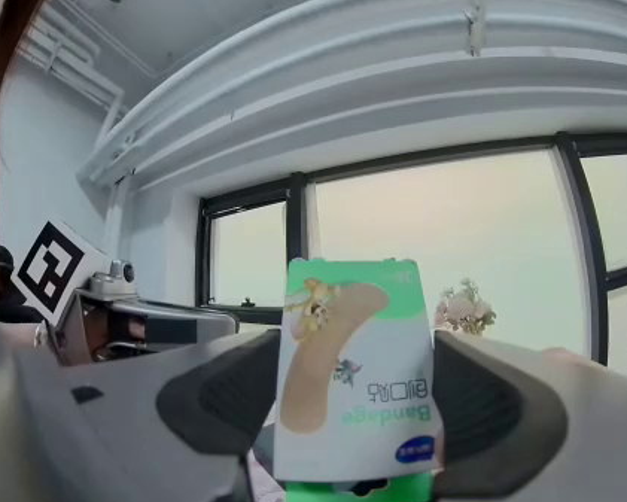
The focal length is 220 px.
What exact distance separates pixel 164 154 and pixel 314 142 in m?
1.24

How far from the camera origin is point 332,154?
3.935 ft

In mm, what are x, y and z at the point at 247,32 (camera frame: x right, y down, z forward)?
(-306, -853, 658)

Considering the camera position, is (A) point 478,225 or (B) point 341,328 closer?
(B) point 341,328

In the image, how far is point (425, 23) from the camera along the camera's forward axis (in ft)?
1.78

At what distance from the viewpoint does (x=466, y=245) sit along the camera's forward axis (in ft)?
3.42

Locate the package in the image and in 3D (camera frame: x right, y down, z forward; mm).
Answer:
(355, 388), at (15, 56, 85)

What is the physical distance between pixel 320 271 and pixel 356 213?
4.206ft

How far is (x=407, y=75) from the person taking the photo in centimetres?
83.5

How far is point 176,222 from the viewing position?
165.1 cm

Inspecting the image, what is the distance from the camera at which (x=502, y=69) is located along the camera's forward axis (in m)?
0.65

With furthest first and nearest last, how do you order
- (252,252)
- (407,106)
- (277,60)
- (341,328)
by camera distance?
(252,252) > (407,106) > (277,60) > (341,328)

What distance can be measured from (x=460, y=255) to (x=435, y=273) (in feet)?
0.56

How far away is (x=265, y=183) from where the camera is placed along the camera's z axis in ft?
5.20

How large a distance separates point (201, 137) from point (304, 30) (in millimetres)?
1054

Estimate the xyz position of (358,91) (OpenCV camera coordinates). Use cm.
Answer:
(21.0, -83.5, 98.6)

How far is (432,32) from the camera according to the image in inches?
21.91
